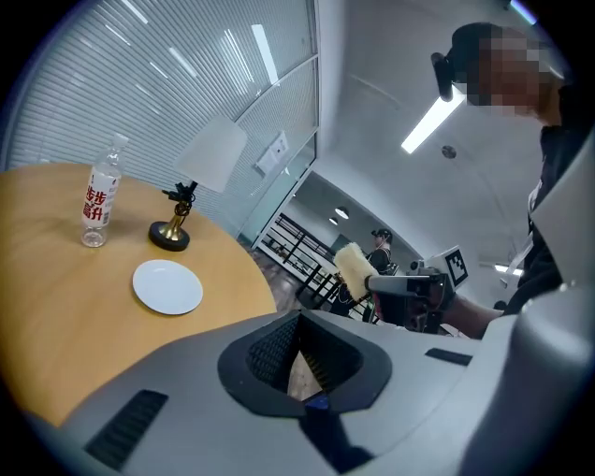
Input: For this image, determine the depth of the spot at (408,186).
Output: Roughly 233.2cm.
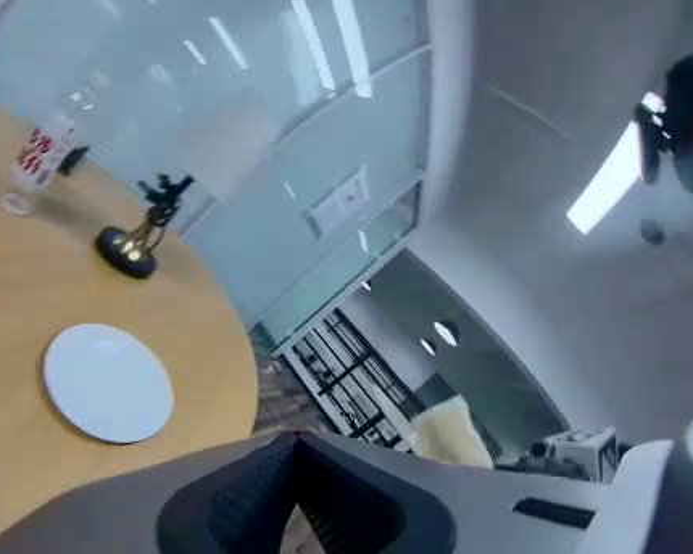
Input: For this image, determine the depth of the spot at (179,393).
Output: Roughly 25.5cm.
